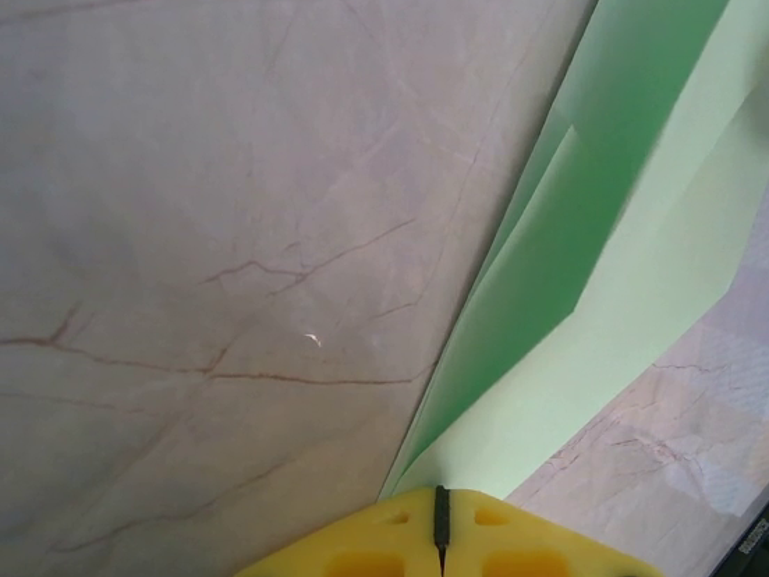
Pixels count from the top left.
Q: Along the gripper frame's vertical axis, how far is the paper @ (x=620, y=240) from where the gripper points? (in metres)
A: 0.038 up
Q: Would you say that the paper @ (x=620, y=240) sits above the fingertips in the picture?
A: yes
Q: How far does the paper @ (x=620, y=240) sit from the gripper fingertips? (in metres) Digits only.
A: 0.063
